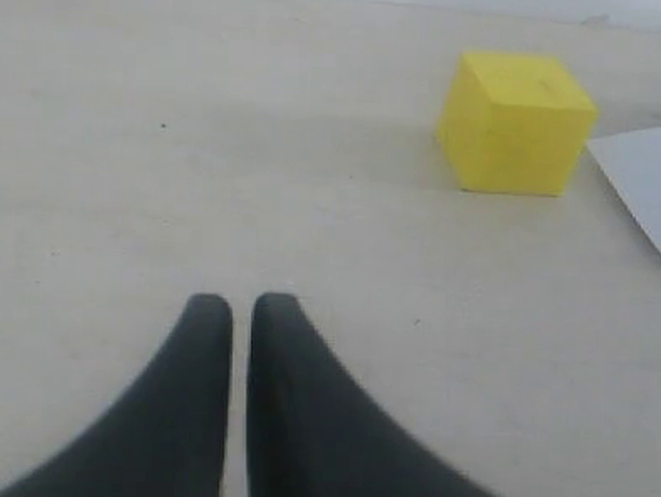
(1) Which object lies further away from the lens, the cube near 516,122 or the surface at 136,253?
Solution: the cube near 516,122
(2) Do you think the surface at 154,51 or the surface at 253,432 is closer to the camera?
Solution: the surface at 253,432
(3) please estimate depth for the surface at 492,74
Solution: 18.8 inches
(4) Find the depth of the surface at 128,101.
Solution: 19.5 inches
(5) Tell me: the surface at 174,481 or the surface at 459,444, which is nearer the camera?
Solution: the surface at 174,481
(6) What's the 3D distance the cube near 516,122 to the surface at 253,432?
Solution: 14.9 inches
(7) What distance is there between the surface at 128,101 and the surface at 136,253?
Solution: 5.7 inches
